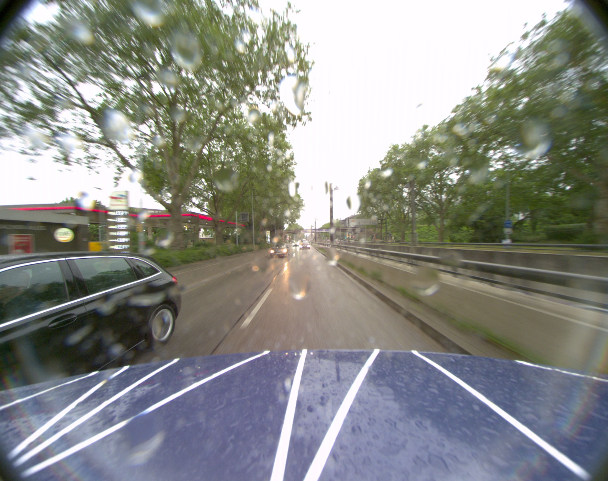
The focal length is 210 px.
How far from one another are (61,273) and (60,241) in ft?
83.6

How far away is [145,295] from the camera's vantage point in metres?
3.16

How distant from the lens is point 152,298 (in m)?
3.21

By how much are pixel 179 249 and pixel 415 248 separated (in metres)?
20.4

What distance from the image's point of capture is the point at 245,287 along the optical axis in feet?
26.6

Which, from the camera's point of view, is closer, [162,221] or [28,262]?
[28,262]

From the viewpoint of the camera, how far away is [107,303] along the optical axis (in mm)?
2592

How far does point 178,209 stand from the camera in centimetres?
1589

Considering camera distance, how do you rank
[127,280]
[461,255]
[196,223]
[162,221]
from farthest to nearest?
1. [196,223]
2. [162,221]
3. [461,255]
4. [127,280]

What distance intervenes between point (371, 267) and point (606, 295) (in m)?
7.87

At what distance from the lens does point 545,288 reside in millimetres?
9038

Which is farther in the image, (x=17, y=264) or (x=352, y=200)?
(x=352, y=200)

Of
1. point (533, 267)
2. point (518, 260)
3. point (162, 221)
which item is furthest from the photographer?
point (162, 221)

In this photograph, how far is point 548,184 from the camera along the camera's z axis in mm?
23420

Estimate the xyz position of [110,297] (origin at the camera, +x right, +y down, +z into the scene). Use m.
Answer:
(-2.48, 0.69, 2.72)

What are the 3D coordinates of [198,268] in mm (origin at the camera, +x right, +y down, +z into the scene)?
(-6694, 1591, 13375)

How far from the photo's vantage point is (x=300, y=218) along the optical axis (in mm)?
79584

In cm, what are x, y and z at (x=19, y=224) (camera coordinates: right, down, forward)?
(-2187, -139, 1634)

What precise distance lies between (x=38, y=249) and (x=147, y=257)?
12652 mm

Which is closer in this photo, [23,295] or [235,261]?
[23,295]

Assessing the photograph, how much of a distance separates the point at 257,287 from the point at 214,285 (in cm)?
211

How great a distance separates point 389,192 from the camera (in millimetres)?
43807

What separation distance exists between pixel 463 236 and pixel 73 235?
81220 mm
